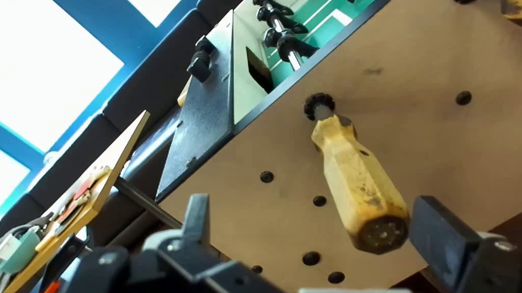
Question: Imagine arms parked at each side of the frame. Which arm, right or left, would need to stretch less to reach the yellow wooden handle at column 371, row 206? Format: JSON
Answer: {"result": "right"}

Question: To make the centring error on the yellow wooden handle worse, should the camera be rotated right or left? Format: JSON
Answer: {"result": "left"}

